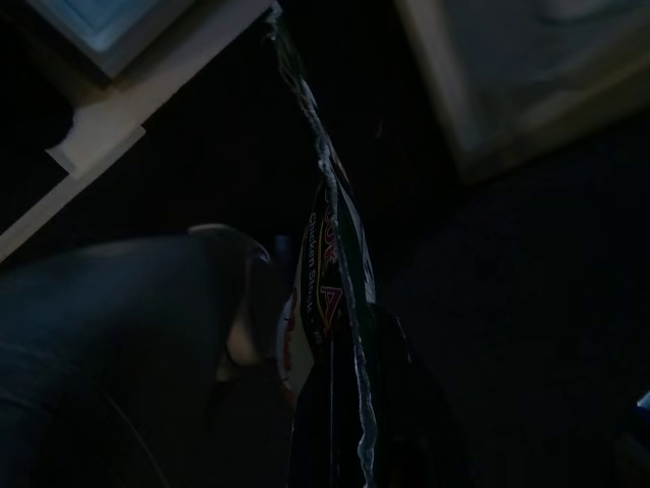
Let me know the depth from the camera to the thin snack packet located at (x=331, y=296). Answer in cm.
About 10.9 cm from the camera.

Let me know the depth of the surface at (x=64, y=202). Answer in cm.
About 62.6 cm from the camera.

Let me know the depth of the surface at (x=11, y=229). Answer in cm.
About 64.9 cm from the camera.

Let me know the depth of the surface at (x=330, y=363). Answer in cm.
About 7.5 cm from the camera.

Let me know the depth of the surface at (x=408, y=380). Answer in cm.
About 7.3 cm from the camera.

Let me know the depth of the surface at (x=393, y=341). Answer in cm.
About 8.0 cm from the camera.

